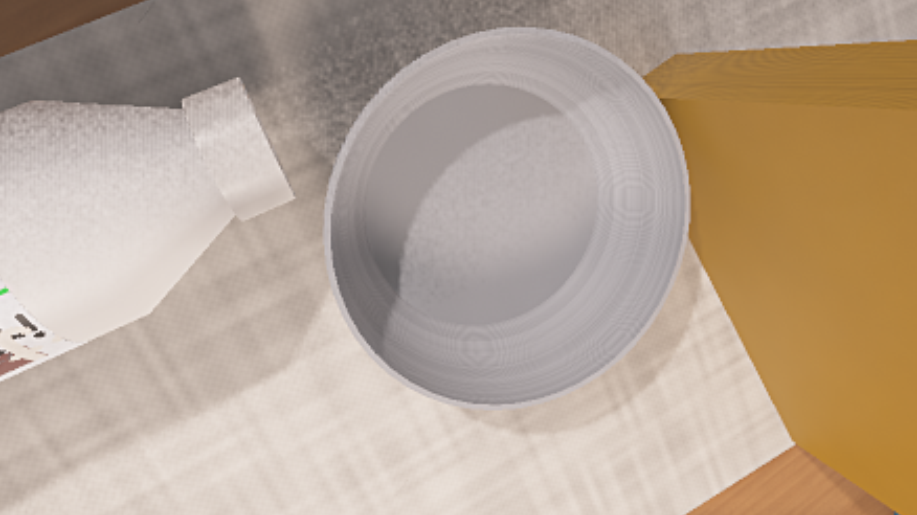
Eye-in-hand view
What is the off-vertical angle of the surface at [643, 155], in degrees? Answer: 22
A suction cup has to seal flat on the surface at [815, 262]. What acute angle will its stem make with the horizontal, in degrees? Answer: 0
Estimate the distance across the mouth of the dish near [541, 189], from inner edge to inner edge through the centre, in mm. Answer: 96
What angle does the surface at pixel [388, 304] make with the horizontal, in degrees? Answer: 53
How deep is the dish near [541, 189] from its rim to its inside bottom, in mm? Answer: 28
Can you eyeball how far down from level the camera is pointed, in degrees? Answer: 68
